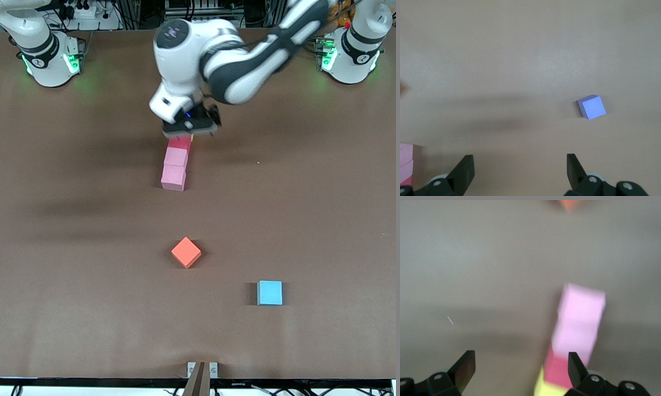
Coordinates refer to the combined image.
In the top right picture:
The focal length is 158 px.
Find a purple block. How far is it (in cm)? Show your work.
Position in the image: (591, 107)
Edge pixels: (580, 111), (602, 103)
Size in the image = sqrt((602 - 580)^2 + (111 - 103)^2) = 23 px
Physical size ≈ 7.6 cm
Depth = focal length * physical size / size in the image = 158 * 7.6 / 23 = 52.2 cm
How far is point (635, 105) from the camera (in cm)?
54.9
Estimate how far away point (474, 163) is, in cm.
57.9
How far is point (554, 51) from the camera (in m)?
0.53
